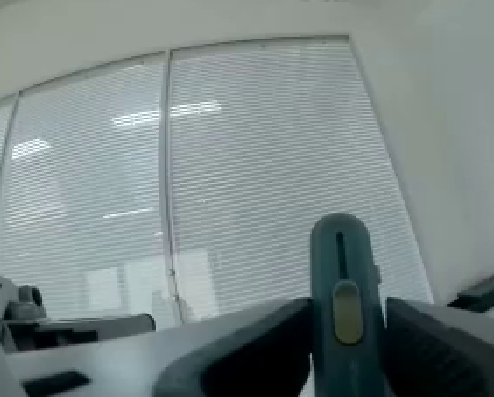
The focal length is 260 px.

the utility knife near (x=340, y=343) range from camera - 9.7 cm
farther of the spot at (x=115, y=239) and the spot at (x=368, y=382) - The spot at (x=115, y=239)
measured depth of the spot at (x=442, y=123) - 98.5 cm
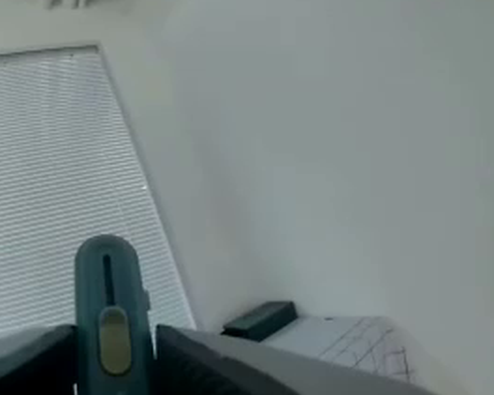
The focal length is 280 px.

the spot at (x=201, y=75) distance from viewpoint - 116.5 cm
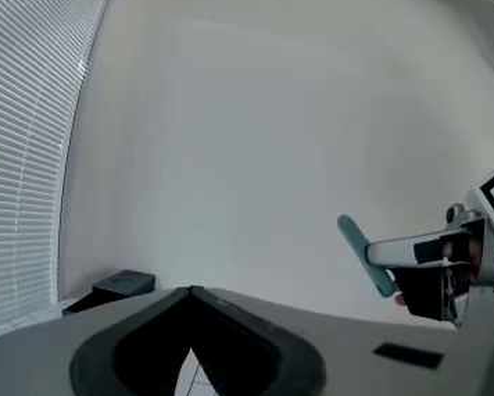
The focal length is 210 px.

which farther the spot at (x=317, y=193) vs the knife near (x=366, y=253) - The spot at (x=317, y=193)
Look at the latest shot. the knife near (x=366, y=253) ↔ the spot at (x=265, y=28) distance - 112.6 cm
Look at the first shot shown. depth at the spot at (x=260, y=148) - 118.7 cm
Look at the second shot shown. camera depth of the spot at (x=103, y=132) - 111.8 cm
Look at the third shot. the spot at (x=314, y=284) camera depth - 81.9 cm
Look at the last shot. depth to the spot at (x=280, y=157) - 85.2 cm
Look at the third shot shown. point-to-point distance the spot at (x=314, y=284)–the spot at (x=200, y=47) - 117.2 cm
